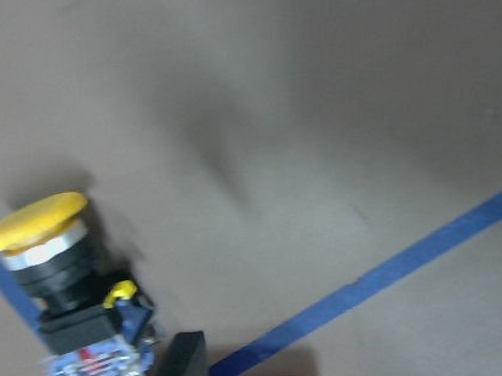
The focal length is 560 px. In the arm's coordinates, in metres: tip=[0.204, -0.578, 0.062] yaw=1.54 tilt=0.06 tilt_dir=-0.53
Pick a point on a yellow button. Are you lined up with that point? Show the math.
Yellow button: pixel (47, 217)
Where the gripper would land: (365, 253)
Error right in the picture ≈ -0.114 m
Error up in the picture ≈ 0.026 m
Picture right, in the arm's axes = (cos(yaw), sin(yaw)) = (cos(1.54), sin(1.54)) = (0.031, 1.000)
Picture up, in the arm's axes = (-sin(yaw), cos(yaw)) = (-1.000, 0.031)
Move = error right × picture right + error up × picture up = -0.114 × (0.031, 1.000) + 0.026 × (-1.000, 0.031) = (-0.030, -0.113) m
Goal = tip + move = (0.204, -0.578) + (-0.030, -0.113) = (0.174, -0.691) m
Distance to move = √((-0.030)² + (-0.113)²) = 0.117 m
Lined up (within 0.02 m)? 0.117 ≥ 0.02, so no
